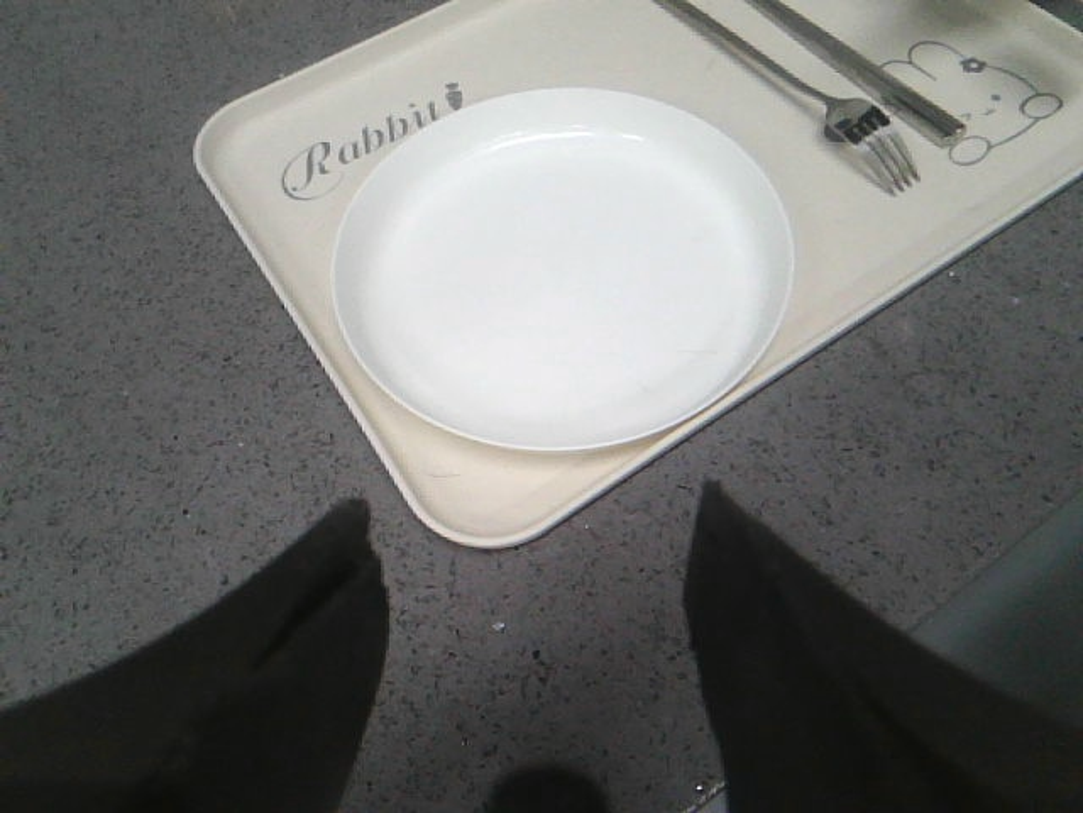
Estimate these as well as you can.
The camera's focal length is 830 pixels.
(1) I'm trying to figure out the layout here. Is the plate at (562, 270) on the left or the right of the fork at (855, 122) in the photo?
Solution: left
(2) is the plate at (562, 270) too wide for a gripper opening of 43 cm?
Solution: No.
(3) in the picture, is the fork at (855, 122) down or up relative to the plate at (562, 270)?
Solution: up
